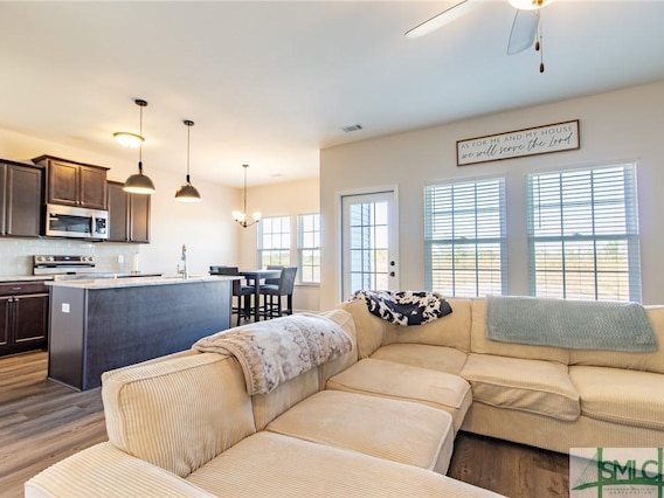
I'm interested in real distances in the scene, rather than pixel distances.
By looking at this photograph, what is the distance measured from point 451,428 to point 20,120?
17.4ft

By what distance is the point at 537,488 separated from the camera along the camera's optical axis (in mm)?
1743

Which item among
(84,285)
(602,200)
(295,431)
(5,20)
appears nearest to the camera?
(295,431)

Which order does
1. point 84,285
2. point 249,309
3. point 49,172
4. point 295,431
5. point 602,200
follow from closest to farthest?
point 295,431 < point 84,285 < point 602,200 < point 49,172 < point 249,309

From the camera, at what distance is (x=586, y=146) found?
358 cm

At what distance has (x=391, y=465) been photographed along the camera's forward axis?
1.15 m

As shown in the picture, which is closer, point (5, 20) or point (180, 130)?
point (5, 20)

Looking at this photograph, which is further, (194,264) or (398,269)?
(194,264)

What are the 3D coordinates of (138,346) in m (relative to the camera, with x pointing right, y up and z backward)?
(-1.93, -0.97, -3.31)

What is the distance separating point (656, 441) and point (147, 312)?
3863mm

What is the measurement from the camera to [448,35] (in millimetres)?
2554

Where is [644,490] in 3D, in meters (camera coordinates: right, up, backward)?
(1.49, -1.16, -1.72)

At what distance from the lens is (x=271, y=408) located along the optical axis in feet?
4.92

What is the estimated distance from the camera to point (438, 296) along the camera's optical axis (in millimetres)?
2987

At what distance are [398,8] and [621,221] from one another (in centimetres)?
294

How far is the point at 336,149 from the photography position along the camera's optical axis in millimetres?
4950

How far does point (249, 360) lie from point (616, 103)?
165 inches

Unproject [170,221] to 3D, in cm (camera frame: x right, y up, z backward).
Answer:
(-300, 51, -618)

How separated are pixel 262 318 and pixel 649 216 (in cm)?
537

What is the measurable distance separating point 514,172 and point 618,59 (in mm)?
1230

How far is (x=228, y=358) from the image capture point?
1.39 meters

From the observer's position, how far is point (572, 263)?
11.9ft

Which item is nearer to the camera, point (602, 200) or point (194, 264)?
point (602, 200)
